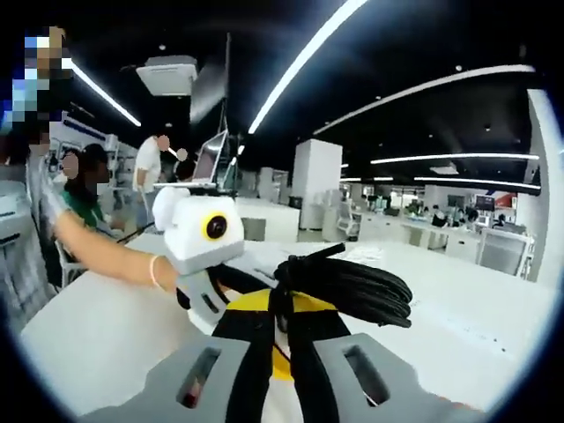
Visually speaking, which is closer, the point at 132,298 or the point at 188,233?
the point at 188,233

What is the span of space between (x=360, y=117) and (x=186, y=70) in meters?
3.410

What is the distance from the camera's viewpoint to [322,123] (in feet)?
13.337

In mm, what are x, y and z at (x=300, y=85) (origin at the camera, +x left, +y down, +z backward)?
(-333, -2175, -2702)

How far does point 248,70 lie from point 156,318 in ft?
10.549

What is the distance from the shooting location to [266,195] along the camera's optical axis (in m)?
5.760

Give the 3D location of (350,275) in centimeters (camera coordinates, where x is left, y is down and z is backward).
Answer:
(-3.9, 3.6, -9.6)

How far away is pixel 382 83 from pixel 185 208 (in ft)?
10.443

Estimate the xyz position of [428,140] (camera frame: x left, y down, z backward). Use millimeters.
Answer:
(-3483, -1667, -3133)

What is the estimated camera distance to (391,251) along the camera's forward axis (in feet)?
2.145

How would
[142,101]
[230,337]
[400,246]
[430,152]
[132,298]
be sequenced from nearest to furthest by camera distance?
1. [230,337]
2. [132,298]
3. [400,246]
4. [142,101]
5. [430,152]

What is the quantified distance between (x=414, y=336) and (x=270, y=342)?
0.255 meters

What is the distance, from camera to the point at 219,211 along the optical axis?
16.0cm

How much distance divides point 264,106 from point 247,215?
230.5cm

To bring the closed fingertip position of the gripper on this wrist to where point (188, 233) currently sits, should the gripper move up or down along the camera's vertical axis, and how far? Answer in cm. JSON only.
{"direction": "up", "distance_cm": 3.6}

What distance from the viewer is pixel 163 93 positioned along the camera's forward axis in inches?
88.11

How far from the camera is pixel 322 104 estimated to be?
321.0 cm

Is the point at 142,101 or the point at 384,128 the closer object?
the point at 142,101

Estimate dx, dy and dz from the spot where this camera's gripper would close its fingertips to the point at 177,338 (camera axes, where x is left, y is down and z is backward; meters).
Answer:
(0.129, 0.090, -0.024)

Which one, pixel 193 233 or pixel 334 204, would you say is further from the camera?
pixel 334 204

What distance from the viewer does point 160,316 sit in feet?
0.585

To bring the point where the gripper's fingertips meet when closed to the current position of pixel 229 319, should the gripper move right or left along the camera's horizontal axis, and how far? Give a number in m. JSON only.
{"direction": "left", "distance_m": 0.035}

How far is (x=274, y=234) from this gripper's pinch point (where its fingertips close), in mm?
2023

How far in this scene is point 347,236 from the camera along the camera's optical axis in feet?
10.576

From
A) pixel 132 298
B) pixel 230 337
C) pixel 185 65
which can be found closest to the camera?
pixel 230 337

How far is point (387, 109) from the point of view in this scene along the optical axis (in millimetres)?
2742

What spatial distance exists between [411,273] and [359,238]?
2588 millimetres
